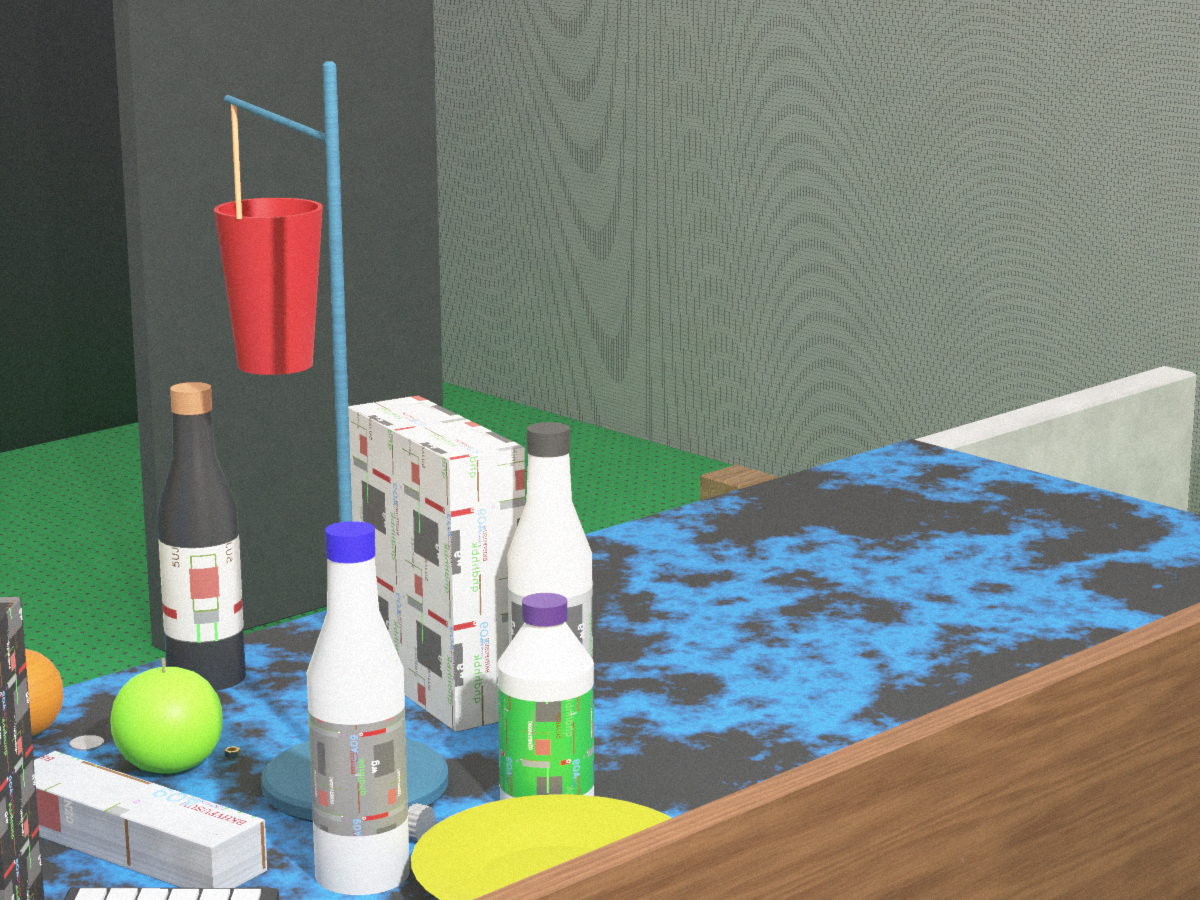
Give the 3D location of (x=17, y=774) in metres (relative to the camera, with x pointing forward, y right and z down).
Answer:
(1.450, -0.348, 0.194)

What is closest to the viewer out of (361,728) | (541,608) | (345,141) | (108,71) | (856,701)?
(361,728)

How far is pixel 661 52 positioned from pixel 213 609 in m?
3.532

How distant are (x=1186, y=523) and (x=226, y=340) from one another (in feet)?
7.501

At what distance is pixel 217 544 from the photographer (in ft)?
5.958

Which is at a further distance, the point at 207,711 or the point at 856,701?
the point at 856,701

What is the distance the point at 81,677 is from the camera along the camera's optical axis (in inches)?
162.01

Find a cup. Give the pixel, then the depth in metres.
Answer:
(271, 281), 1.675 metres

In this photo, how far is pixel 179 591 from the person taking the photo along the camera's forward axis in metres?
1.823

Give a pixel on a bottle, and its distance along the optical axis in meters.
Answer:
(545, 705), 1.595 meters

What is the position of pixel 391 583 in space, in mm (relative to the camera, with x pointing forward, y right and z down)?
(1823, -156, 100)

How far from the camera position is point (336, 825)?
1.509 metres

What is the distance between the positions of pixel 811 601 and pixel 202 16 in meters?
2.299

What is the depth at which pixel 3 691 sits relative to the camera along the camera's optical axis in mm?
1422

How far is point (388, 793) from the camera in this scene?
59.40 inches

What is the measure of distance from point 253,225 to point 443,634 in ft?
1.074

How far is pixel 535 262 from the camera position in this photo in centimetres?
563.7

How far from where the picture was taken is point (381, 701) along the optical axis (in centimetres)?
148.9

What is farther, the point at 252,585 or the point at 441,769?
the point at 252,585
